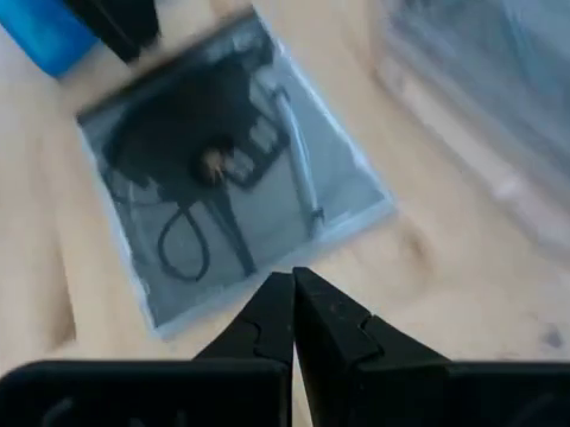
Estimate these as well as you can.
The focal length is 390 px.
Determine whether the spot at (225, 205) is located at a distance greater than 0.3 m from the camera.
no
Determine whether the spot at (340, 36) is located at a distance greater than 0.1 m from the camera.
yes
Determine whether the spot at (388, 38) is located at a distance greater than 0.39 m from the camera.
no
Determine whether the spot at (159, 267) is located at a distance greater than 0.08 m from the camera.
yes
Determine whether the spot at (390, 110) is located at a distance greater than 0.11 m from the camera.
yes
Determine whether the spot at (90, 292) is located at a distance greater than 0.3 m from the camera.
no
